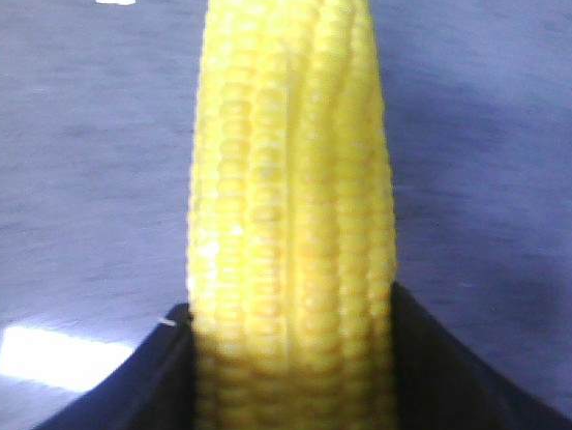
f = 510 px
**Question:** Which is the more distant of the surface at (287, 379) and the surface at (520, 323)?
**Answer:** The surface at (520, 323) sits farther back.

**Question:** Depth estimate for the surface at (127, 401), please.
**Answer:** The surface at (127, 401) sits about 7.7 centimeters away.

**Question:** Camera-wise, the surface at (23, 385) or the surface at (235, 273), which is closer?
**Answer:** I'd say the surface at (235, 273).

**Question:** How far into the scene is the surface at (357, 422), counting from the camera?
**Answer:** That's 9.5 centimeters.

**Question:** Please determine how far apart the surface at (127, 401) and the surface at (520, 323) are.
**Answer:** I get 17.4 centimeters.

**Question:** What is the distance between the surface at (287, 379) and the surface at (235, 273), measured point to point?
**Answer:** Looks like 2.1 centimeters.

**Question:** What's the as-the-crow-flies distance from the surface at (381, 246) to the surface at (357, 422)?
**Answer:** Around 3.3 centimeters, point to point.

